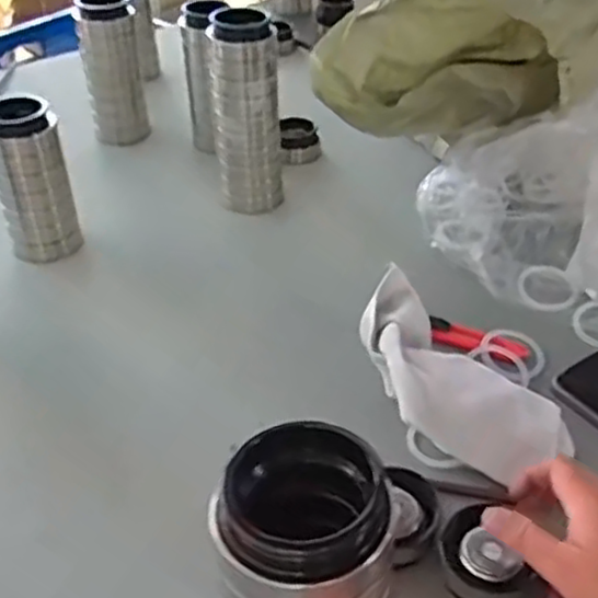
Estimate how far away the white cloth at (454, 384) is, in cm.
64.1
